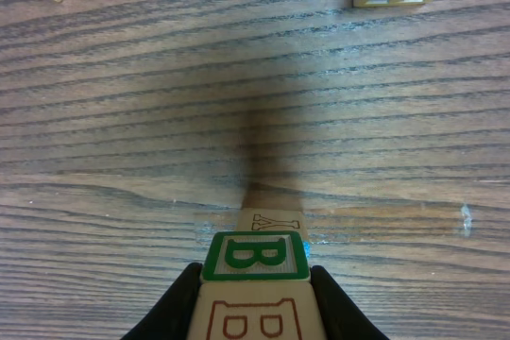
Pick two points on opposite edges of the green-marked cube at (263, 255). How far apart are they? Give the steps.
Physical size ~ 2.9 cm
Opposite edges: (207, 256), (304, 255)
Apparent size = sqrt((304 - 207)**2 + (256 - 255)**2) = 97 px
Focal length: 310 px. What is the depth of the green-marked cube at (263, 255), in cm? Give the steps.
Depth = focal length * physical size / apparent size = 310 * 2.9 / 97 = 9.3 cm
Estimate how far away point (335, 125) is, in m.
0.14
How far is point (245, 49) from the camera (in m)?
0.13
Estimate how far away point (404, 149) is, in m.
0.14
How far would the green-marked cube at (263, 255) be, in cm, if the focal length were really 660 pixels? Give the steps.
Depth = focal length * physical size / apparent size = 660 * 2.9 / 97 = 19.7 cm
